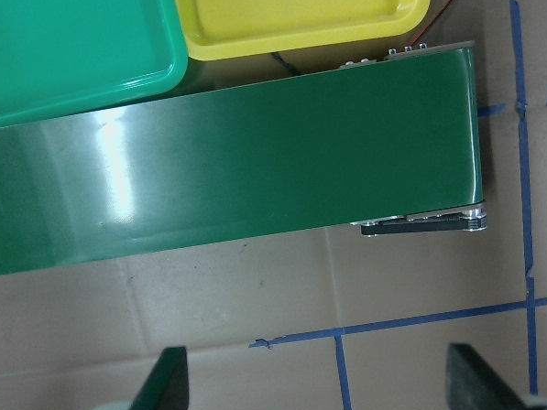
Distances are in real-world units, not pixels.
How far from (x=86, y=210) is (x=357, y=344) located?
1.167 feet

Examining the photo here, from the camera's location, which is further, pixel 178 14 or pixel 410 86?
pixel 178 14

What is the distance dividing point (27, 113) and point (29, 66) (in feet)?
0.172

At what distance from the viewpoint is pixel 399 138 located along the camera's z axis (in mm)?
401

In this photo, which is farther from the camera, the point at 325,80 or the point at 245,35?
the point at 245,35

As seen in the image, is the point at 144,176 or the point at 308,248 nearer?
the point at 144,176

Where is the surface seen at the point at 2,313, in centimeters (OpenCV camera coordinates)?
(-34.2, 13.7, 54.5)

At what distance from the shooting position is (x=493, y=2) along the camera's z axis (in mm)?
436

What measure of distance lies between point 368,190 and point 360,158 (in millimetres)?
33

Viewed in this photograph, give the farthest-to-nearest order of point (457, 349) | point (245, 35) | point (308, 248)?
point (308, 248), point (245, 35), point (457, 349)

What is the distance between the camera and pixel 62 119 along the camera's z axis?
411mm

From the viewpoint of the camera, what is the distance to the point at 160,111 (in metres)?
0.406

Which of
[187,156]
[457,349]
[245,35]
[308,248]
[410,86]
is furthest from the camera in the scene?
[308,248]

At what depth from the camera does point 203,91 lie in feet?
1.543

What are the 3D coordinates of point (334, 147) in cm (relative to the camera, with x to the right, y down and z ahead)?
(5.9, -5.5, 40.6)

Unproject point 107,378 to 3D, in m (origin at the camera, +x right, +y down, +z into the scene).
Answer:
(-0.216, 0.227, 0.562)

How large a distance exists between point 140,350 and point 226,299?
13.4 cm

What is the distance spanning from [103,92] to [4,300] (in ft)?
0.987

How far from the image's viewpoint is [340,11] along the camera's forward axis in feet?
1.455

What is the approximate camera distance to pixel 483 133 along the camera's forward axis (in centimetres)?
46.7

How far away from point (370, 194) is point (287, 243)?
0.135 metres

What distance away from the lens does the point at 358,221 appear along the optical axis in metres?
0.422

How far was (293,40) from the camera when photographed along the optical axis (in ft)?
1.402
